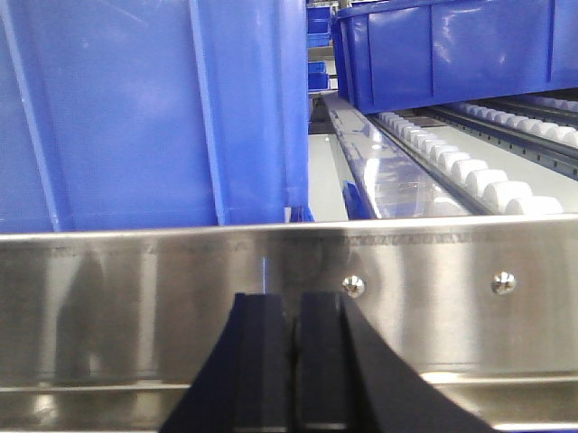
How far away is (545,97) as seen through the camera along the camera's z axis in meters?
0.772

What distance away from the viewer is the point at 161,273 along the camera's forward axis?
0.195 metres

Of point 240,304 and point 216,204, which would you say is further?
point 216,204

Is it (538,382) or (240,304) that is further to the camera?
(538,382)

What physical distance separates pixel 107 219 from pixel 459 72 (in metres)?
0.685

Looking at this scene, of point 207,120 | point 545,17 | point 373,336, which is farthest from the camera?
point 545,17

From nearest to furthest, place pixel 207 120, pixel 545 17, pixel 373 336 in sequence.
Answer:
pixel 373 336 → pixel 207 120 → pixel 545 17

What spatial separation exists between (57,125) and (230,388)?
14.3cm

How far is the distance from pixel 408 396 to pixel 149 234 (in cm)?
12.6

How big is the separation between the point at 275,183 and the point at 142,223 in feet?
0.190

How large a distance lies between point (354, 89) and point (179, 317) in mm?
638

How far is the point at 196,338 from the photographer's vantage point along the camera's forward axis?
194 mm

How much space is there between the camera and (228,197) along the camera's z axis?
0.186 m

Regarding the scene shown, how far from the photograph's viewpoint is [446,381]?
7.39 inches

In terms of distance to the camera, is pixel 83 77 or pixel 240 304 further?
pixel 83 77

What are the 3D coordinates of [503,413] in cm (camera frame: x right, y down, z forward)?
(8.4, 8.3, 17.7)

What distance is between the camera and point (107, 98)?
0.174 meters

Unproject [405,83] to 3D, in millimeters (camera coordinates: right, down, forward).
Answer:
(192, -196, 741)

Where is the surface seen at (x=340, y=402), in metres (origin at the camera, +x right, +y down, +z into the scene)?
(0.009, 0.034, 0.077)

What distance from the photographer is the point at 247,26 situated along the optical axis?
162 millimetres

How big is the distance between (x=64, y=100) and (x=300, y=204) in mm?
106

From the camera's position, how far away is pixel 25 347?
20.3cm

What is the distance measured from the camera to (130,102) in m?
0.174
